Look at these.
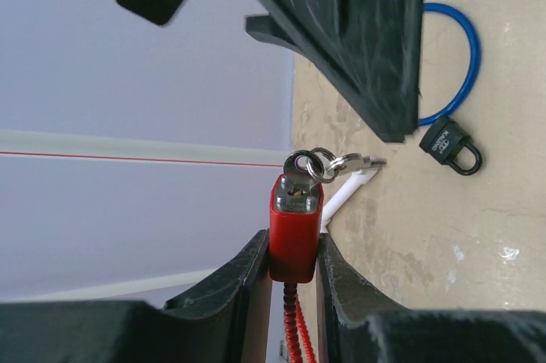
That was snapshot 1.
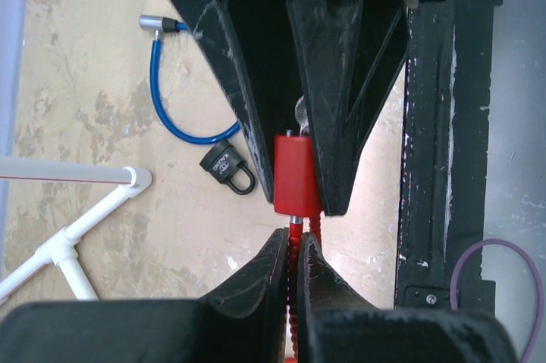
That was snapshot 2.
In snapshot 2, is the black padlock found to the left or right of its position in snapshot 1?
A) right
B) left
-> B)
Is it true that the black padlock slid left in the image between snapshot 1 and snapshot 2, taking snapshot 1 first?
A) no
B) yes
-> B)
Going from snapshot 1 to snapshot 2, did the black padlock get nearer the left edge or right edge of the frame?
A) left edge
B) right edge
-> A)
